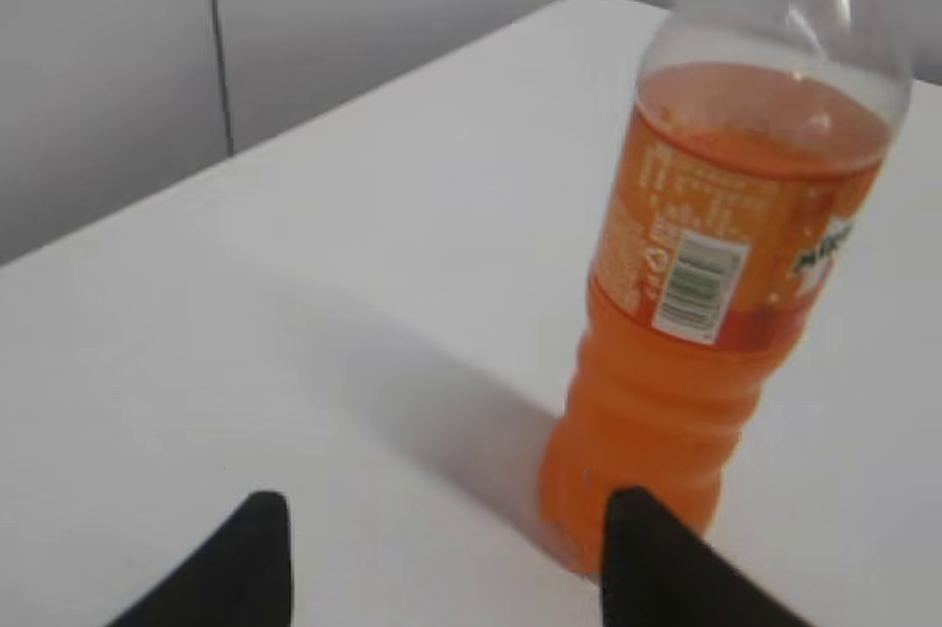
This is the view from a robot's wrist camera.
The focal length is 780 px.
### to point at the bottle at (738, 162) how must the gripper move in left right and up down
(in cm) No need to be exact. Reply in plain English.
Go 7 centimeters to the right and 4 centimeters up.

